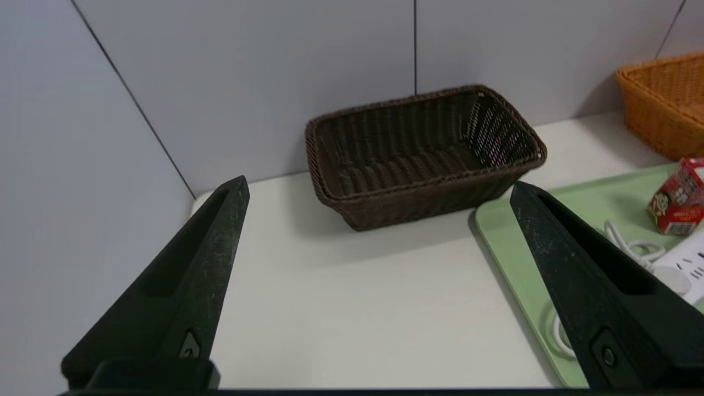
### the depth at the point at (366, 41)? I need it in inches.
19.3 in

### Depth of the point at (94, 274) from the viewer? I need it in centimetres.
35.8 cm

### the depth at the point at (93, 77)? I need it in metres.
0.413 m

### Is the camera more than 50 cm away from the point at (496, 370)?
No

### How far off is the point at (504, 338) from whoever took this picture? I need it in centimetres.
38.0 cm

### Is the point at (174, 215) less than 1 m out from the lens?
Yes

